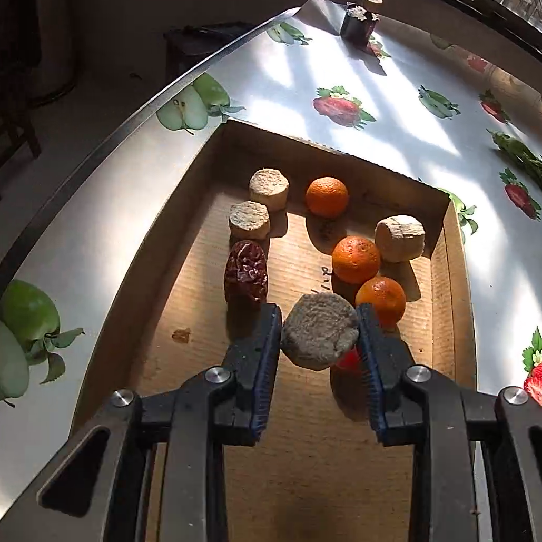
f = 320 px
Q1. Using the wrist camera's axes, express the position of the cardboard tray at (318, 487) relative to the dark date at (245, 278) as left/right, up/down and forward/back distances.
A1. 4 centimetres to the right, 12 centimetres down, 4 centimetres back

Q2. Is the dark date wider than 6 centimetres in width?
A2. nope

